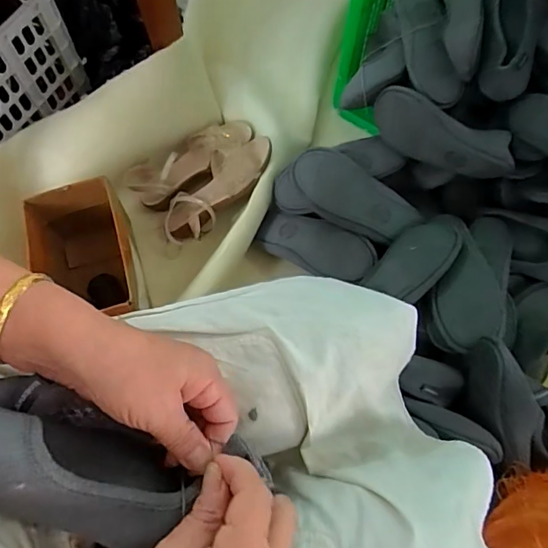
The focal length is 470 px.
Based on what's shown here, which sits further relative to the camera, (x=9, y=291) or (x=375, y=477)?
(x=375, y=477)

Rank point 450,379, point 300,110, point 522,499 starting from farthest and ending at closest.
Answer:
point 300,110 > point 450,379 > point 522,499

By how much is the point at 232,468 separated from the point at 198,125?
0.714 metres

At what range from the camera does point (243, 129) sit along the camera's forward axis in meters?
0.907

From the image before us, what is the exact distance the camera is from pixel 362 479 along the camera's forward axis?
0.367 m

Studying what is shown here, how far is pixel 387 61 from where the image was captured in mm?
771

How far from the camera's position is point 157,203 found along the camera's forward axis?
2.906 ft

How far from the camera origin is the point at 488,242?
77.5 cm

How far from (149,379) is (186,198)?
599mm

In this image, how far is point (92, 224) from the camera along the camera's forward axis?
0.810m

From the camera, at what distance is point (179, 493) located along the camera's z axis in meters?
0.297

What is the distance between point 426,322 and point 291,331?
0.416 meters

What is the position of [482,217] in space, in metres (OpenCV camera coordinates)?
(0.360, -0.097, 0.811)

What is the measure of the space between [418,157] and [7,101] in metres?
0.698

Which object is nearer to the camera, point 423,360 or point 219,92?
point 423,360

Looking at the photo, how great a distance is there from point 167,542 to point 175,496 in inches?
1.30

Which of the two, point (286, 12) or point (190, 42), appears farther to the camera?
point (286, 12)

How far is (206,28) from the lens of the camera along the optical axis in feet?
3.164

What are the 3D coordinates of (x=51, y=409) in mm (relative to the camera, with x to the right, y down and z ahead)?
(-154, 94, 327)

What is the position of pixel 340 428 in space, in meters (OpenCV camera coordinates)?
(0.058, 0.137, 0.416)

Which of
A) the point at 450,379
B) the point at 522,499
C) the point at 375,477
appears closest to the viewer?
the point at 375,477

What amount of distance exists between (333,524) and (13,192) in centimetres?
75.4

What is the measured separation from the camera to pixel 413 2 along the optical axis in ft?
2.570
